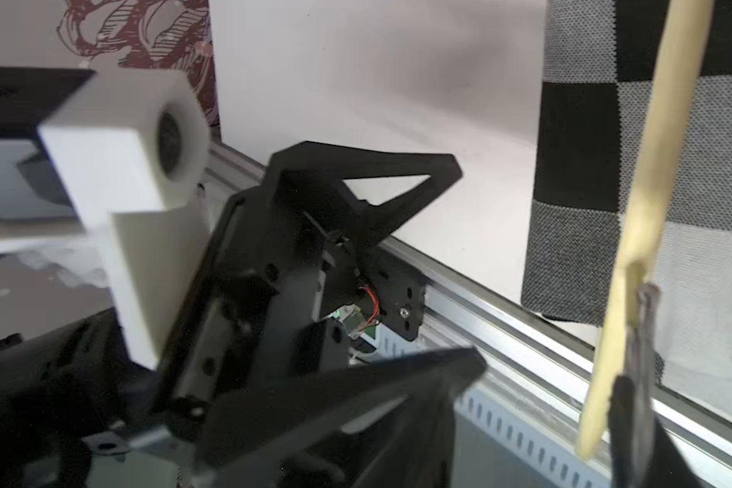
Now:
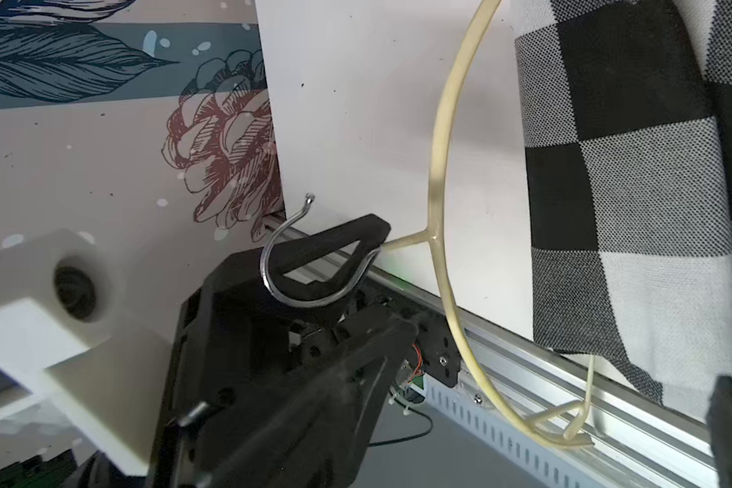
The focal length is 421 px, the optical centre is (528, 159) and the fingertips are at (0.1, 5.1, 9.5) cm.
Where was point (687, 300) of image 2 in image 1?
[723, 280]
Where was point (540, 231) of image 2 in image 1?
[547, 183]
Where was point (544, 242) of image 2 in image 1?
[550, 196]
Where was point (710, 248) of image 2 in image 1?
out of view
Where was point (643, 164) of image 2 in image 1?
[693, 119]
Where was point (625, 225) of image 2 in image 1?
[657, 188]
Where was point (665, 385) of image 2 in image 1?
[671, 365]
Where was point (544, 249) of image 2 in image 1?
[549, 204]
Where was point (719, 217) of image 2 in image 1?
out of view
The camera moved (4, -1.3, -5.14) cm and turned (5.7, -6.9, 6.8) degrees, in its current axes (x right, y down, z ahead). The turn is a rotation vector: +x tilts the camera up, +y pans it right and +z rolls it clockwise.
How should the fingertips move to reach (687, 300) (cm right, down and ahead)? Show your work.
Match in image 1: (723, 280)
Lens distortion: small
With the camera's turn undone = (723, 280) rotated by (-5.7, 6.9, -6.8) degrees = (814, 307)
Parallax in x = 814 - 687 = 127 px
Pixels from centre = 814 - 528 = 286 px
Depth = (focal length * move right - pixels from centre * move ahead) / parallax = (421 * 4 - 286 * (-5.14)) / 127 = (1684 - (-1470.04)) / 127 = 3154.04 / 127 = 24.8 cm
Right of the camera ≈ 9.4 cm
Down from the camera ≈ 7.8 cm
Offset = (right, down, depth) - fingertips = (9.4, 7.8, 24.8) - (0.1, 5.1, 9.5) = (9.3, 2.7, 15.3) cm
Between the fingers? no
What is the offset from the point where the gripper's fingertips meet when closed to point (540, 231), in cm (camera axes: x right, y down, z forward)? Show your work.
Match in image 1: (547, 183)
Lens distortion: small
With the camera's turn undone = (547, 183) rotated by (-5.7, 6.9, -6.8) degrees = (604, 220)
Parallax in x = 604 - 540 = 64 px
Pixels from centre = 604 - 528 = 76 px
Depth = (focal length * move right - pixels from centre * move ahead) / parallax = (421 * 4 - 76 * (-5.14)) / 64 = (1684 - (-390.64)) / 64 = 2074.64 / 64 = 32.4 cm
Right of the camera ≈ 1.0 cm
Down from the camera ≈ 5.2 cm
Offset = (right, down, depth) - fingertips = (1.0, 5.2, 32.4) - (0.1, 5.1, 9.5) = (0.9, 0.1, 22.9) cm
Between the fingers? no
